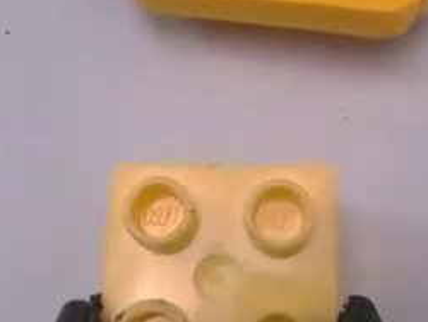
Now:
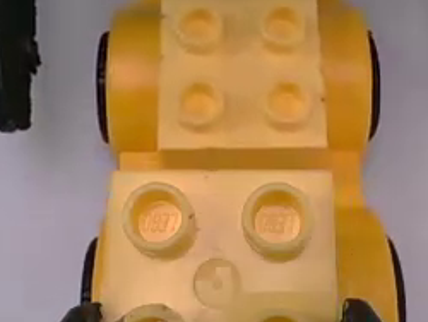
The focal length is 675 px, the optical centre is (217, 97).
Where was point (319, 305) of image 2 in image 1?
moved
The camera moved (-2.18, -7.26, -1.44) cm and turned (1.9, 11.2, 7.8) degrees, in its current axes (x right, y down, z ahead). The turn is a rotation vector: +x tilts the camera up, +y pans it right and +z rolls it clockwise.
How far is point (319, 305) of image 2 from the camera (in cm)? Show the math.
In image 1: it moved, so can't triangulate
Depth ≈ 9.0 cm
